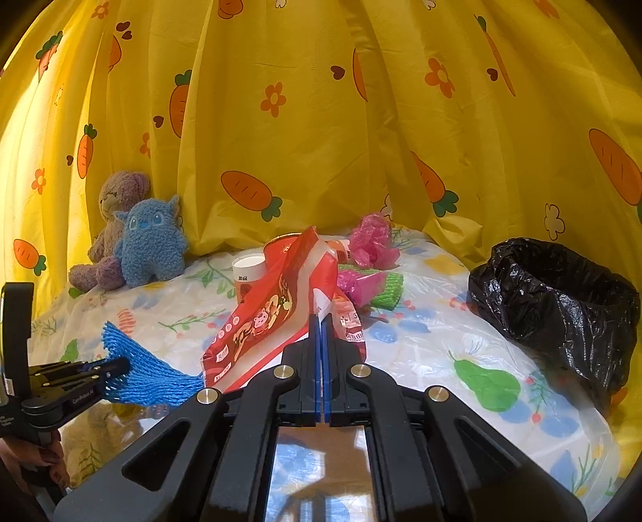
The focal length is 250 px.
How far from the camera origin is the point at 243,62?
1.405 ft

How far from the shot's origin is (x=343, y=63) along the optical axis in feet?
1.205

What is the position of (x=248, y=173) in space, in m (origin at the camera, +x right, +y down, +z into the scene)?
(-0.168, -0.213, 0.546)

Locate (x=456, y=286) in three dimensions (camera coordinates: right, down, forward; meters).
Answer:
(0.216, 0.037, 0.349)

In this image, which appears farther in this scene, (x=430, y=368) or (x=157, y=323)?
(x=157, y=323)

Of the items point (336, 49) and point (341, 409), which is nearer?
point (341, 409)

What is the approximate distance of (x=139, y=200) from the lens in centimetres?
56.3

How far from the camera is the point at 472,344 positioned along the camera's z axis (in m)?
0.240

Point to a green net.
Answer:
[391,287]

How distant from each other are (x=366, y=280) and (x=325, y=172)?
0.294m

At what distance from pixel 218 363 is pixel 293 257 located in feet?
0.353

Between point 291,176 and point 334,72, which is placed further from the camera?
point 291,176

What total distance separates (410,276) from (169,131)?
0.618 m

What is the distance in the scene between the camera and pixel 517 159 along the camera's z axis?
13.58 inches

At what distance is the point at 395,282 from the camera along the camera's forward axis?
335 mm

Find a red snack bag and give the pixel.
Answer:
(277, 313)

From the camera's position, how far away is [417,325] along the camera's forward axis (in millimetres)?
291

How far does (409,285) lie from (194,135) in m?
0.494

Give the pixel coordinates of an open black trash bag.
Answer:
(562, 297)

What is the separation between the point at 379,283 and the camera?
10.91 inches
